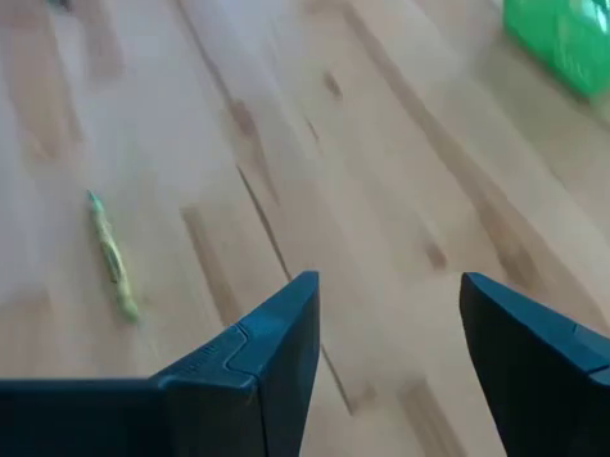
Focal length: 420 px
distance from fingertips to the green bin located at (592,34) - 9 inches.
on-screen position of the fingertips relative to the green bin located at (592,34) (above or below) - Below.
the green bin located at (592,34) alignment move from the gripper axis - 5 inches right / 3 inches up.
